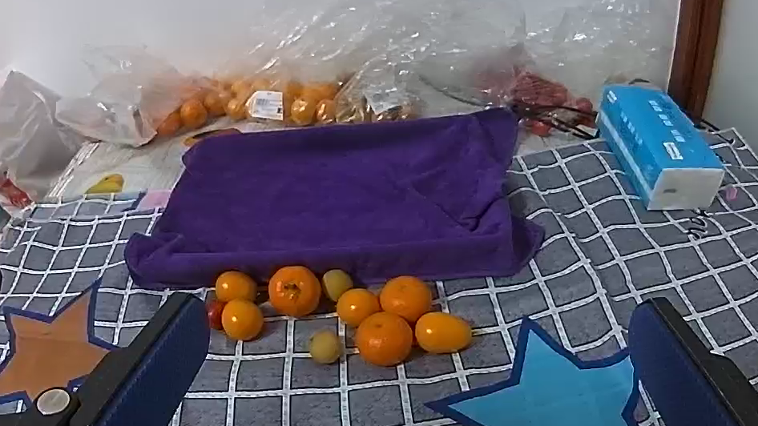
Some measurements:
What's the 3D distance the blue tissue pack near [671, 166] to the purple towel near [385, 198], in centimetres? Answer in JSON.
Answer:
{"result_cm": 28.6}
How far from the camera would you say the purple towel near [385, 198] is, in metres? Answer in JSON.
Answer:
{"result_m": 0.503}
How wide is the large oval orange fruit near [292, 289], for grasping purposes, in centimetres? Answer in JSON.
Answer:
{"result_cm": 4.1}
